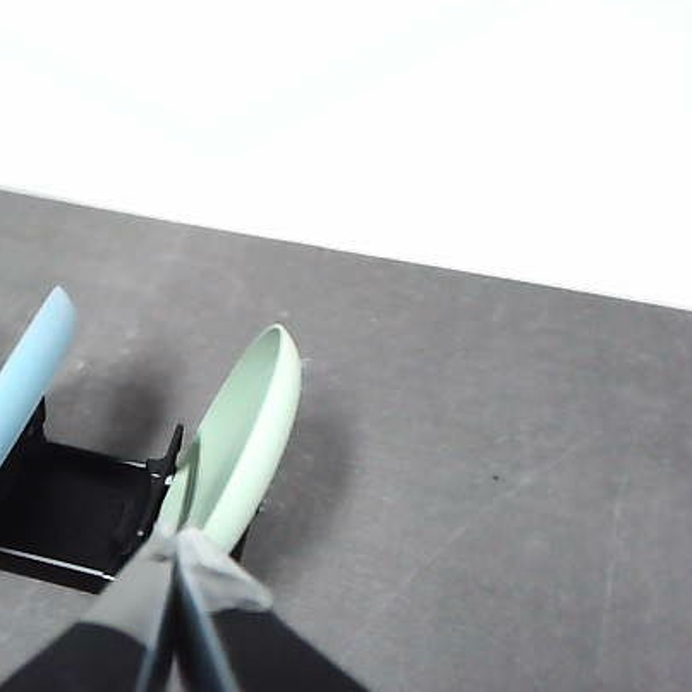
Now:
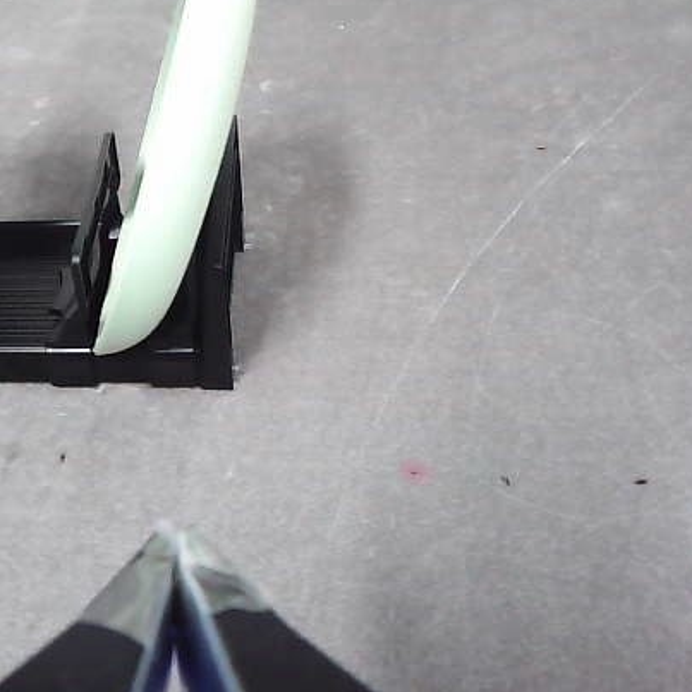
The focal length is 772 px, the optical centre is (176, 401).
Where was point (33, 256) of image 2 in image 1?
[104, 481]
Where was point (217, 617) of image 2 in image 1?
on the gripper
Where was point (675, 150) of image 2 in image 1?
[594, 505]
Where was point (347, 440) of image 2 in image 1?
out of view
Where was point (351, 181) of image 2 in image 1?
[349, 470]
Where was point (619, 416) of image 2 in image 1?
out of view
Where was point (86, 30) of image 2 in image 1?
[177, 270]
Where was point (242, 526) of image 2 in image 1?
out of view
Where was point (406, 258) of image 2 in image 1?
[374, 551]
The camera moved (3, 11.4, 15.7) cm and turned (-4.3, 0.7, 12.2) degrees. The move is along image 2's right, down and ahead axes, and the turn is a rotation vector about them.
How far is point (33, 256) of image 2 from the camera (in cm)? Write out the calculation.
In image 1: (104, 481)
Lens distortion: small
With the camera's turn undone = (104, 481) rotated by (4.3, -0.7, -12.2) degrees = (107, 438)
Disparity in y = 438 - 256 = 182 px
Pixels from centre = 438 - 401 = 37 px
Depth = (focal length * move down - pixels from centre * move ahead) / disparity = (772 * 11.4 - 37 * 15.7) / 182 = (8800.8 - 580.9) / 182 = 8219.9 / 182 = 45.2 cm
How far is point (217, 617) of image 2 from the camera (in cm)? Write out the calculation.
In image 1: it moves with the camera, so can't triangulate
Depth ≈ 9.7 cm
